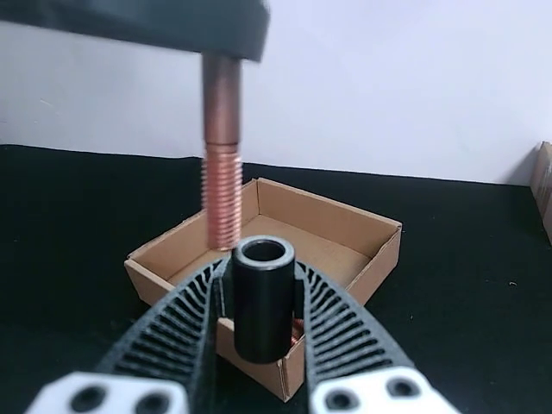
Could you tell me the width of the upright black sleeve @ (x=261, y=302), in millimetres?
Around 19 mm, I'd say.
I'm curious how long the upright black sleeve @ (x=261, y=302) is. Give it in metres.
Around 0.042 m long.
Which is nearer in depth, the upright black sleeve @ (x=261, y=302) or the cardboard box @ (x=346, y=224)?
the upright black sleeve
